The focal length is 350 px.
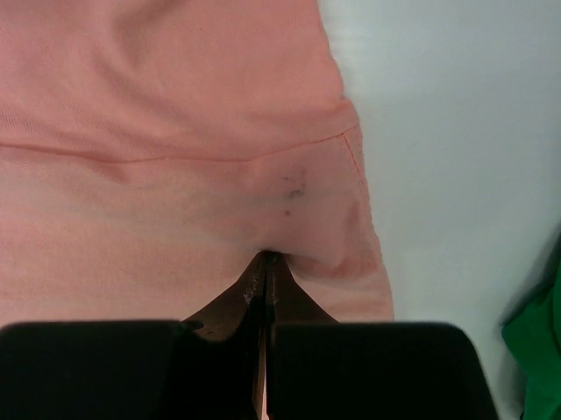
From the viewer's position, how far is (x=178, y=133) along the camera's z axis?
0.396ft

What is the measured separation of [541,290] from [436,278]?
0.207 ft

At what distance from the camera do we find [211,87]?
0.115 metres

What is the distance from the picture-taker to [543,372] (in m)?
0.174

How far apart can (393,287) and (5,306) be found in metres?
0.174

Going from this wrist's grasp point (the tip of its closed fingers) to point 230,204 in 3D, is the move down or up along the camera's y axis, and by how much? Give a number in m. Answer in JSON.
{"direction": "up", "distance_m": 0.022}

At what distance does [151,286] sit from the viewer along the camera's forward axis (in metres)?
0.148

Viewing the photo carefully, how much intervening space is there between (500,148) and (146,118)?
0.142 m

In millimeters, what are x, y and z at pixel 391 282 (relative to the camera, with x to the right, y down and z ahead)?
(54, 34, 170)

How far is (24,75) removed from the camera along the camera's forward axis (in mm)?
108

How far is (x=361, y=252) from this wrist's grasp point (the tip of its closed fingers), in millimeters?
40

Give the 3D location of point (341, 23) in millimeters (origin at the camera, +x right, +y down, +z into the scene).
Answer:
(20, -66, 119)

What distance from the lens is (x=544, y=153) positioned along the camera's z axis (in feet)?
0.491

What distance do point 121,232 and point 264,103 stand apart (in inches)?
2.93

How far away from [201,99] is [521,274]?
18.0cm

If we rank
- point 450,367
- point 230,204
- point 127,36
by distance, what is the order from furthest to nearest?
point 230,204 → point 127,36 → point 450,367

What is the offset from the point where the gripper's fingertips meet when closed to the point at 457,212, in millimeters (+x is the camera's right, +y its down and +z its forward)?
(85, -19, 8)

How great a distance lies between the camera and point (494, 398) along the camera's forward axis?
22.7 centimetres

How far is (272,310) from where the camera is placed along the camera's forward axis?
84 mm

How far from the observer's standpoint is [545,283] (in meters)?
0.185

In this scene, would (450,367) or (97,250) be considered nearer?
(450,367)

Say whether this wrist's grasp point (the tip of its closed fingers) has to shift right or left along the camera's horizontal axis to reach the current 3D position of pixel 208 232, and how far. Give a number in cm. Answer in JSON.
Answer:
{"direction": "left", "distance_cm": 2.4}

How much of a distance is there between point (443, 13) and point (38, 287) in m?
0.189

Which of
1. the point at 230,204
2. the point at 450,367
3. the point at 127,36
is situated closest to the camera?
the point at 450,367

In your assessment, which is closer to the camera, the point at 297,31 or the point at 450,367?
the point at 450,367

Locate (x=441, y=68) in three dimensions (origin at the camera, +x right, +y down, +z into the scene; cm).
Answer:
(6.0, -5.4, 12.9)

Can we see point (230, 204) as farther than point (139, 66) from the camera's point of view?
Yes
